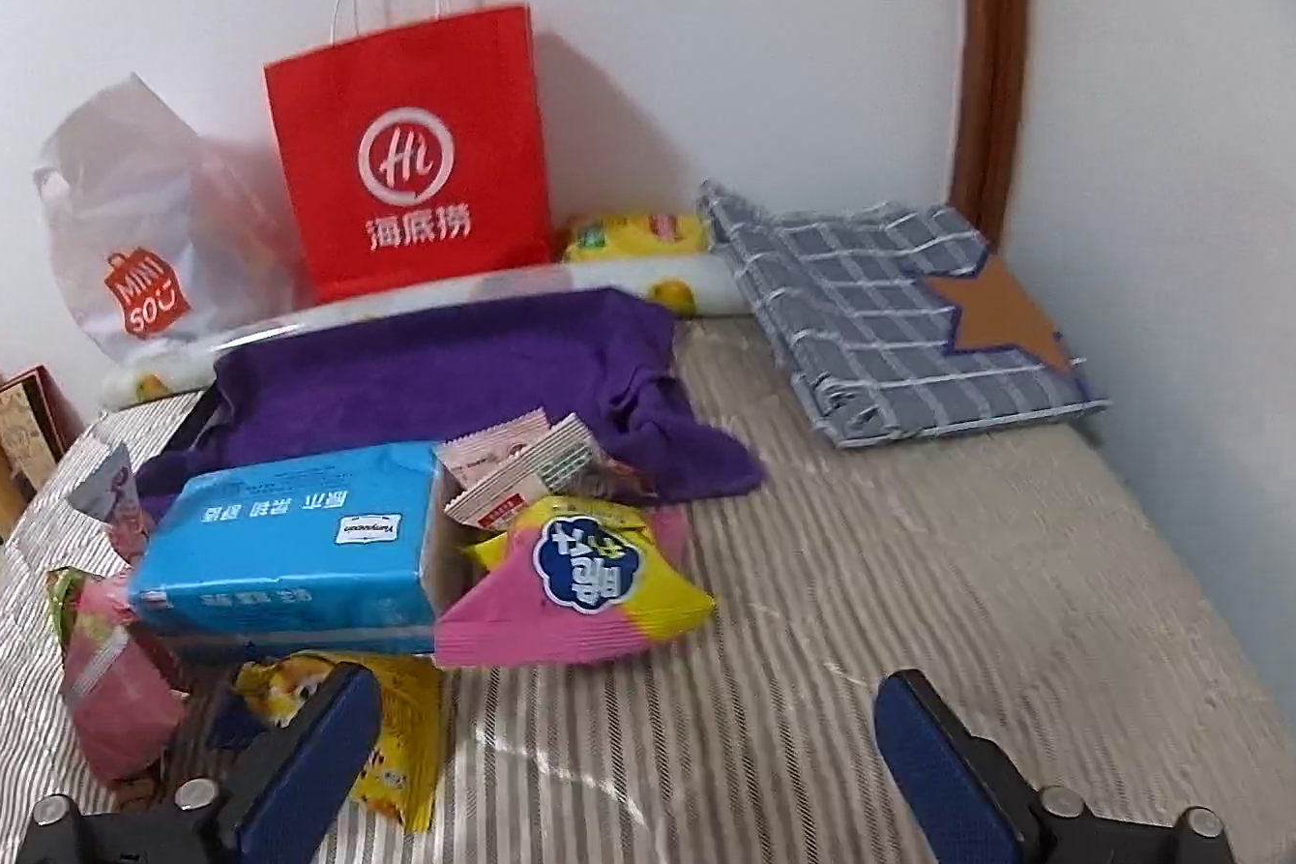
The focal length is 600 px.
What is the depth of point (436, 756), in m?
0.21
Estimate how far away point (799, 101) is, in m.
0.49
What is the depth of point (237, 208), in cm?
41.6
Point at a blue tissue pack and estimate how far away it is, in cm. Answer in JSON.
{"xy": [322, 552], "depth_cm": 21.1}
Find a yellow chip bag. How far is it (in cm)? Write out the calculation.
Pixel: (579, 583)
Endpoints: (569, 498), (575, 663)
Apparent size = √((575 - 569)² + (663 - 498)²) = 165 px
Real size ≈ 6.0 cm
Distance = focal length · real size / apparent size = 600 · 6.0 / 165 = 21.8 cm
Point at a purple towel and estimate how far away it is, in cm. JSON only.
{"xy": [446, 373], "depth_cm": 41.4}
